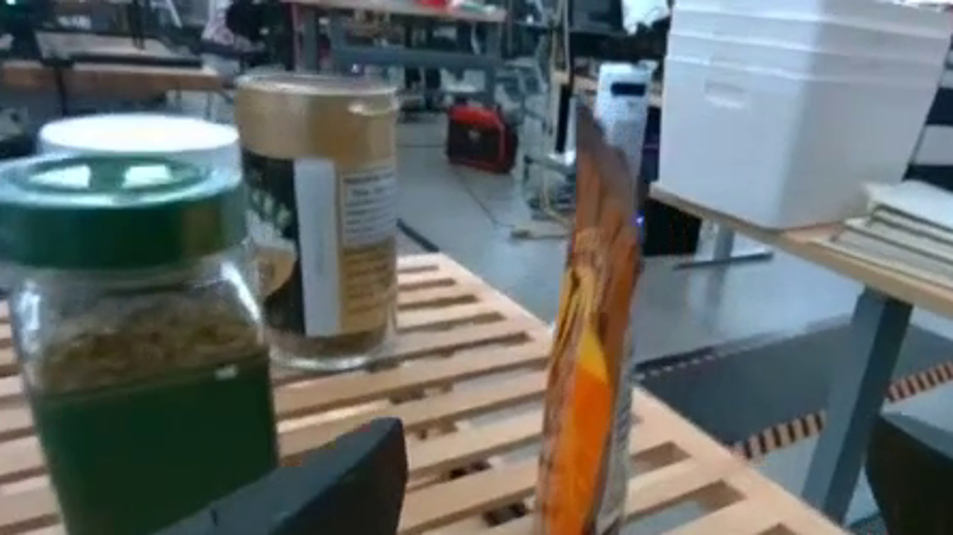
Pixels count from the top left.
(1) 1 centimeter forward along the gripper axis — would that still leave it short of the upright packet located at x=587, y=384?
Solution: Yes
